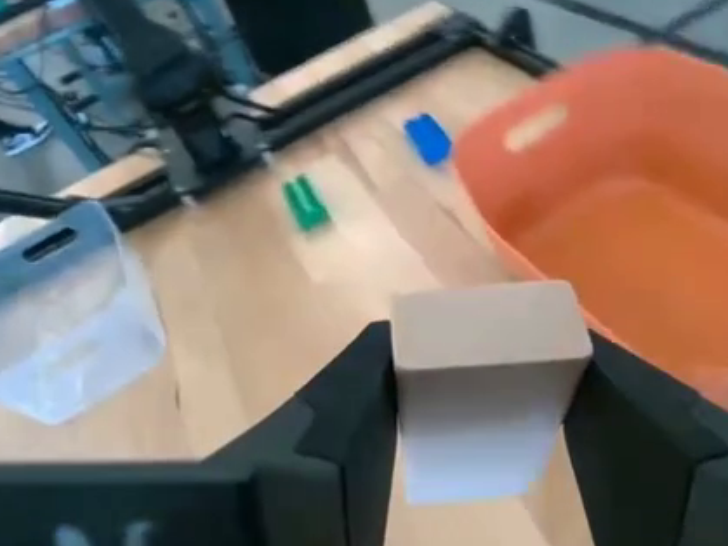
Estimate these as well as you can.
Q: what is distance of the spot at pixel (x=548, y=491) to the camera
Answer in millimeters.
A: 332
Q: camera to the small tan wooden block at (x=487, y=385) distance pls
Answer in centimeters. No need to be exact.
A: 9
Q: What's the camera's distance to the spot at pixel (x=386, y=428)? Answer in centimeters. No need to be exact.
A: 9
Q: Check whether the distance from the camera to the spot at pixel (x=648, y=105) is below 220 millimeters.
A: no
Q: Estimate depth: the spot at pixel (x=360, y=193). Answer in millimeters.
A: 591
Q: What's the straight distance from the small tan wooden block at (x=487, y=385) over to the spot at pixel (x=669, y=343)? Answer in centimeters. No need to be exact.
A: 33
